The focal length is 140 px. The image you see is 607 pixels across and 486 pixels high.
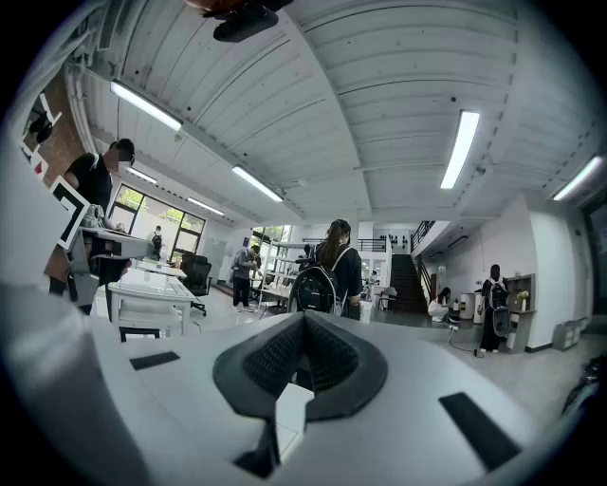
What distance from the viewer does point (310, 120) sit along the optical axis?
1.485 m

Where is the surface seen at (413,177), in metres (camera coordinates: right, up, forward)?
(1.892, 1.117, 2.003)

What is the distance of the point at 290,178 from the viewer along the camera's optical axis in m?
2.735

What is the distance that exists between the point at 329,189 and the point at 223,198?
9.830ft

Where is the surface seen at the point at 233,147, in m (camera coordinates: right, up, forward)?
(-1.210, 1.596, 2.030)

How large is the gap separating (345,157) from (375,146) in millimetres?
470

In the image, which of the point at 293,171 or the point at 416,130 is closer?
the point at 416,130

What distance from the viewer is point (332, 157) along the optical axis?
204.1 centimetres

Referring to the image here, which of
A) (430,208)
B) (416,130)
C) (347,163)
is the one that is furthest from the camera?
(430,208)

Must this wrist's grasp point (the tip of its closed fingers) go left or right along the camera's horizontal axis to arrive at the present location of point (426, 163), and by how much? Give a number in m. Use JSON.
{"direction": "right", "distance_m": 1.782}

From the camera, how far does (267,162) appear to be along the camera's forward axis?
2364mm

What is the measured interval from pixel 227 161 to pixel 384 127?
2.445 m

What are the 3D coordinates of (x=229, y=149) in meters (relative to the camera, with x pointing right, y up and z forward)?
(-1.323, 1.603, 2.070)

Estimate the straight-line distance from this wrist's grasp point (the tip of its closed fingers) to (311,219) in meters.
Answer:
4.057

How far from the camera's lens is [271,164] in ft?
7.874

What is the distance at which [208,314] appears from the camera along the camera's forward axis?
222.9cm

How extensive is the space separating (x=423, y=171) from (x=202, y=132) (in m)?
3.626

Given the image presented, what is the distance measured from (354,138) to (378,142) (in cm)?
35.7

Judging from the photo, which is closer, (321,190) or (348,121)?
(348,121)

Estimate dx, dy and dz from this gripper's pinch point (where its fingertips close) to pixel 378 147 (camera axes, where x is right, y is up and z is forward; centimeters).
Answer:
(105.3, 138.0, 157.1)

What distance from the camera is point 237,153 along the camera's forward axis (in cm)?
215.9

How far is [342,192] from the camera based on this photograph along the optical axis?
113.88 inches

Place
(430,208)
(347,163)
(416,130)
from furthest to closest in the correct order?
1. (430,208)
2. (347,163)
3. (416,130)

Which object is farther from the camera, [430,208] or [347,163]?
[430,208]

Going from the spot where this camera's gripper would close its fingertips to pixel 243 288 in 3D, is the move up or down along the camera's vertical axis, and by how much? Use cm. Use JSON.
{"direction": "down", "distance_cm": 110.2}

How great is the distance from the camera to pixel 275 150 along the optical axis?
2065 mm

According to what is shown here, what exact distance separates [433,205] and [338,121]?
289.7 centimetres
